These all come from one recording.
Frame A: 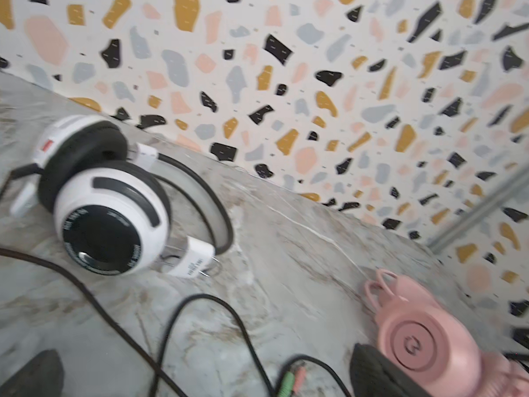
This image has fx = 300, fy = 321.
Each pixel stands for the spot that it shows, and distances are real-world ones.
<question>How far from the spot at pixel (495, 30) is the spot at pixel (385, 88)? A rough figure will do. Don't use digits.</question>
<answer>One hundred eighty-two millimetres.</answer>
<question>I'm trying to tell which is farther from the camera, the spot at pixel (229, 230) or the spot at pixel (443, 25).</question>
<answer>The spot at pixel (443, 25).</answer>
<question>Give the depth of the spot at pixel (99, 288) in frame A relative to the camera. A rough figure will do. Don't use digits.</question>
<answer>Two hundred forty-eight millimetres.</answer>
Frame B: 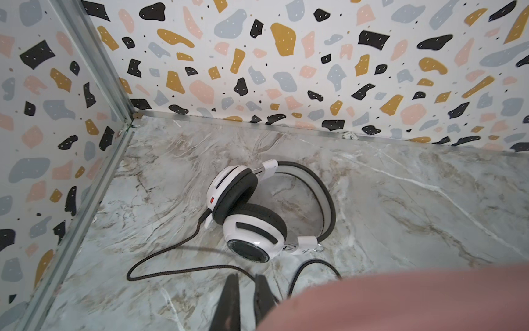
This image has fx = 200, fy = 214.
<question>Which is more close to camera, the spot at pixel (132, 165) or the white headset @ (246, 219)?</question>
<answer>The white headset @ (246, 219).</answer>
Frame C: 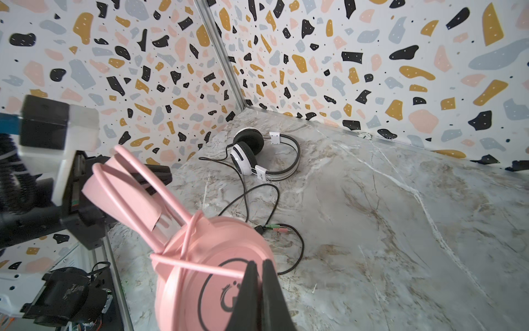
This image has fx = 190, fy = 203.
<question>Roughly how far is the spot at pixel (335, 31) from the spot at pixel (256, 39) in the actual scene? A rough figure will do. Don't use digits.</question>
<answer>Two hundred seventy-nine millimetres.</answer>
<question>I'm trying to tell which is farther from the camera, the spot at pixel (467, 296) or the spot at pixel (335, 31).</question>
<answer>The spot at pixel (335, 31).</answer>
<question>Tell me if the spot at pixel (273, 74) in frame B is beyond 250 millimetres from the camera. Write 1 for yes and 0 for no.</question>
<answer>1</answer>
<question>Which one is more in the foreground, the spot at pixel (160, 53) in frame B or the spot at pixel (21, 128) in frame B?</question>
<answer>The spot at pixel (21, 128) in frame B.</answer>
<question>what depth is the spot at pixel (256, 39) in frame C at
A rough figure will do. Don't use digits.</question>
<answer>Six hundred twenty-seven millimetres.</answer>
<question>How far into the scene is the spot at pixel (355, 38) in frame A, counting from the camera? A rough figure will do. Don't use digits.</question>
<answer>Five hundred twenty-four millimetres.</answer>
